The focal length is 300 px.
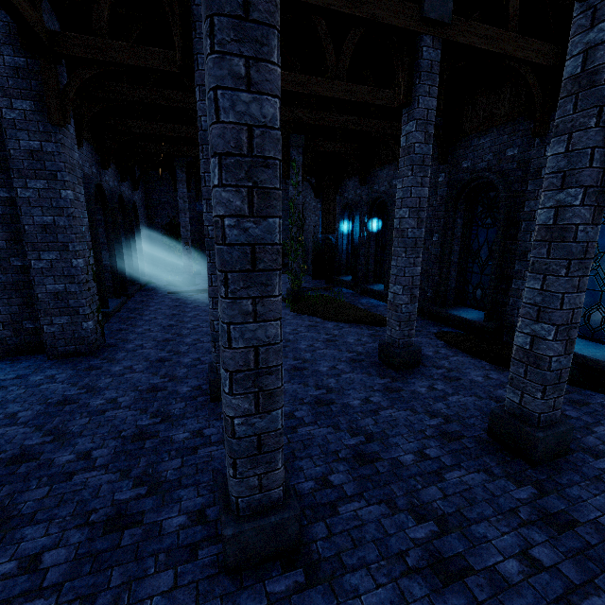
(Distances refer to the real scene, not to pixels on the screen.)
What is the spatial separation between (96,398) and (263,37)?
20.6 ft

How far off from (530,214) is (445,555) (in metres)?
7.70

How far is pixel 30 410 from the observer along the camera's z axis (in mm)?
5297

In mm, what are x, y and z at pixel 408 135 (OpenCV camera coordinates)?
(2123, -3331, 6039)

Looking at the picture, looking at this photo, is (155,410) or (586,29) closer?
(586,29)

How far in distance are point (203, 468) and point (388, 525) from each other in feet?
7.80

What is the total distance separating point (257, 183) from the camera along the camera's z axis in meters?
2.20

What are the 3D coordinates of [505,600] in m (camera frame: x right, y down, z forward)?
(1.73, 2.55, 2.58)

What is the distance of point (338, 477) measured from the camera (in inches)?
153

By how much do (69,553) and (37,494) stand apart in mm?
1115

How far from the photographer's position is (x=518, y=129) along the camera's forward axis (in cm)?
763

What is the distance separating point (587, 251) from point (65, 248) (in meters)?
9.58

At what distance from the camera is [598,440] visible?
15.1 feet

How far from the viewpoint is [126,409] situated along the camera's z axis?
5340 mm

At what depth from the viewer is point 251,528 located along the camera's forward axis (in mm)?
2705

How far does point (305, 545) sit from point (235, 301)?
2.60 meters

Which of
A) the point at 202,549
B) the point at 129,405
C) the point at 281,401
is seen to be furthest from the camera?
the point at 129,405

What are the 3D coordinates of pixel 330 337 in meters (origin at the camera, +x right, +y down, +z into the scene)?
(0.84, 1.06, 9.08)

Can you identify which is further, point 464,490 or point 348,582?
point 464,490

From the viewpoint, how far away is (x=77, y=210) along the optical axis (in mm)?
7195

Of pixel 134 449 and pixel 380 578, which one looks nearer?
pixel 380 578

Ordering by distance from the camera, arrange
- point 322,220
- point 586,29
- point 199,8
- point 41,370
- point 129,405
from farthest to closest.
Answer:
1. point 322,220
2. point 41,370
3. point 129,405
4. point 199,8
5. point 586,29

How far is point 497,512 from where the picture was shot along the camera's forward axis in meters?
3.40
